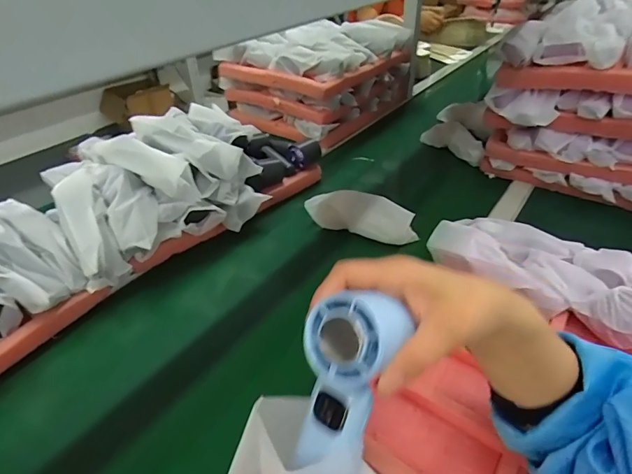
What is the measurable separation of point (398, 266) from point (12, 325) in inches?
20.63

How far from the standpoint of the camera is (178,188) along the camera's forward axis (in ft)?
2.017

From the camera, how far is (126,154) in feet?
2.039

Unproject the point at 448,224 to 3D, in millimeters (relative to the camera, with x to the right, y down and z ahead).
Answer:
(191, -18, 581)

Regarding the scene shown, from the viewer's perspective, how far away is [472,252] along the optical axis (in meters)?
0.547

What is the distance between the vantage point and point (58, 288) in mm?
557

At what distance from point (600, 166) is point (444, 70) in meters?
1.029

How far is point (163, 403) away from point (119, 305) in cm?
18.4

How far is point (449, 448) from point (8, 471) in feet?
1.894

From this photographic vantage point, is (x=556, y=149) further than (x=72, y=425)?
Yes

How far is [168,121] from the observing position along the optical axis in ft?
2.273

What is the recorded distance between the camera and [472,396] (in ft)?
1.406

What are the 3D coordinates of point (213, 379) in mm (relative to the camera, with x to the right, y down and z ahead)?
(-149, 207, 585)

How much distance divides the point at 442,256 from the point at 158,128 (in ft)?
1.674

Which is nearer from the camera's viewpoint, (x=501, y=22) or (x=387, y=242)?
(x=387, y=242)

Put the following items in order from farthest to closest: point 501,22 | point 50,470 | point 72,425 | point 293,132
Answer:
point 501,22 → point 293,132 → point 72,425 → point 50,470

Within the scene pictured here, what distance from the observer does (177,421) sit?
21.13 inches

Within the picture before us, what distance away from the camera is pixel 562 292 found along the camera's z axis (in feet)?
1.697

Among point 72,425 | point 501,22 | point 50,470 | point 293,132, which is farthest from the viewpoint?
point 501,22

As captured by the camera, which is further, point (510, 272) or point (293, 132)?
point (293, 132)

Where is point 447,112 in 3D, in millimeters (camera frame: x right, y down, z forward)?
(365, -344, 1114)

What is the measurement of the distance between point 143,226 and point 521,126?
69.6 cm

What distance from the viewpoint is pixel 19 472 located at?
554 millimetres
